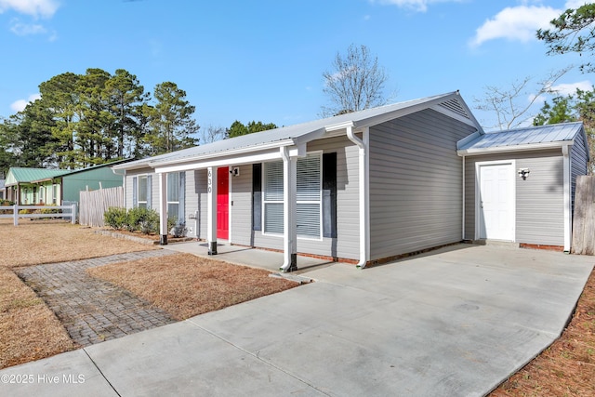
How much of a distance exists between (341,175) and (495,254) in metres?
4.19

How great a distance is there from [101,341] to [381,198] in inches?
206

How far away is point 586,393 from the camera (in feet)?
7.66

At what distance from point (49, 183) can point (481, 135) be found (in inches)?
1030

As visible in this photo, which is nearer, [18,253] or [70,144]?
[18,253]

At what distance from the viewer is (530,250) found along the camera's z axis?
8.17 m

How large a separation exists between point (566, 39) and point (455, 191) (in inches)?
163

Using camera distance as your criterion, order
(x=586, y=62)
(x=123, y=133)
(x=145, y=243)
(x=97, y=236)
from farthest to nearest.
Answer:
(x=123, y=133)
(x=97, y=236)
(x=145, y=243)
(x=586, y=62)

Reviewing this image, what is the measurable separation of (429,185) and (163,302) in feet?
21.6

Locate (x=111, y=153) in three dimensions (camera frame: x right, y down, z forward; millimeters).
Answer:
(-17841, -4271, 32219)

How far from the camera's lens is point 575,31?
20.2 ft

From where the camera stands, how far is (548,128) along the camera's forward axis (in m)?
9.23

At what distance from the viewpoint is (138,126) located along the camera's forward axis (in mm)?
32562

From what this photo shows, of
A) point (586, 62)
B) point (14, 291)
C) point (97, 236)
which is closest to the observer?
point (14, 291)

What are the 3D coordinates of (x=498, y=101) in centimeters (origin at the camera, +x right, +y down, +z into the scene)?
(1207, -580, 2019)

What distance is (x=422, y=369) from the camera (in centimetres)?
263

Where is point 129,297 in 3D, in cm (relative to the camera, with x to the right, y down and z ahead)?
(-224, 133, 450)

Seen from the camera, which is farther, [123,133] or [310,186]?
[123,133]

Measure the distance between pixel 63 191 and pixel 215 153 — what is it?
17305 millimetres

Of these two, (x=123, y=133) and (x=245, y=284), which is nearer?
(x=245, y=284)

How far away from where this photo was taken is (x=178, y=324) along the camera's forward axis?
11.9 feet

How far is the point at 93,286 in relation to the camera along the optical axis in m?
5.05

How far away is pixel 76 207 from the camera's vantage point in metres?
17.3
